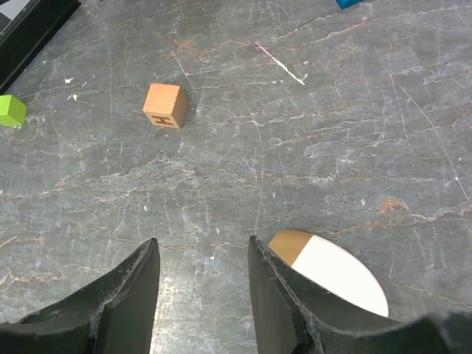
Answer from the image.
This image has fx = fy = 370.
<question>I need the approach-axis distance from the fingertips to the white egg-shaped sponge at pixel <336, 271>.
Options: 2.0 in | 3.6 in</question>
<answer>2.0 in</answer>
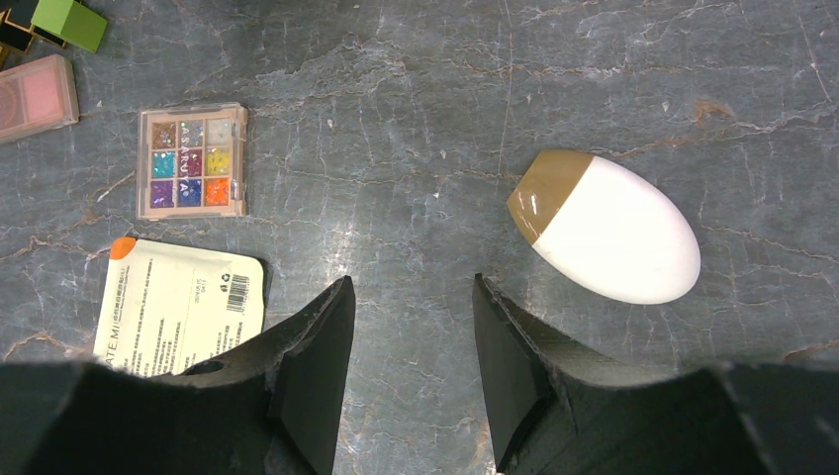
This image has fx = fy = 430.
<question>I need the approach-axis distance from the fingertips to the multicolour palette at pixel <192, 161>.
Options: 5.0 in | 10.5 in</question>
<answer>5.0 in</answer>
